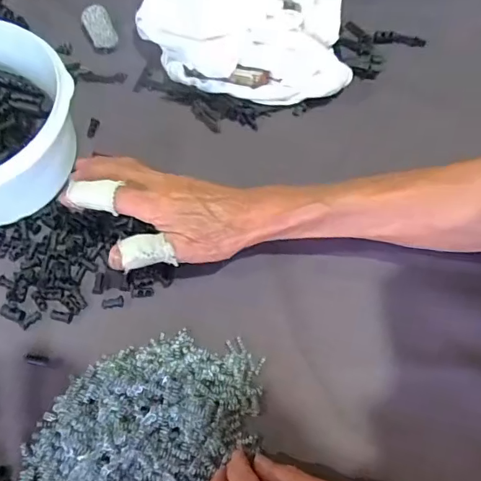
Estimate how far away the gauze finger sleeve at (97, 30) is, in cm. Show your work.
Edges: (88, 6), (110, 51)
Actual size ≈ 4.9 cm
Size in pixels = sqrt((110 - 88)^2 + (51 - 6)^2) = 50 px
Focal length ≈ 450 px
Distance from the camera = focal length * actual size / size in pixels = 450 * 4.9 / 50 = 44.1 cm
